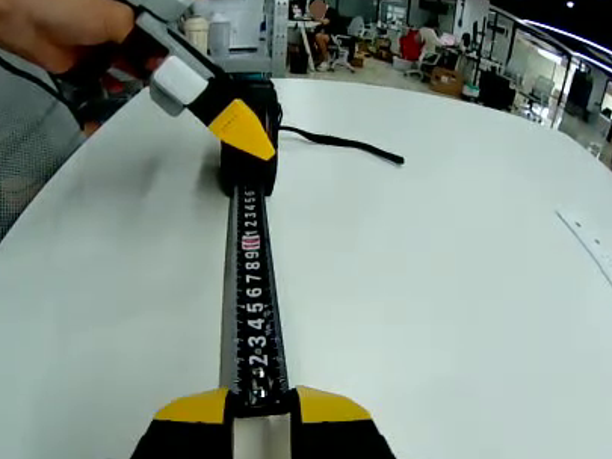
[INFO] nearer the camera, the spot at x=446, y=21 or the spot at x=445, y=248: spot at x=445, y=248
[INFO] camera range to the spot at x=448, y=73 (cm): 382.2
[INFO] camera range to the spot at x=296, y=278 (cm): 18.7
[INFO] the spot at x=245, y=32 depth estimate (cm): 103.5
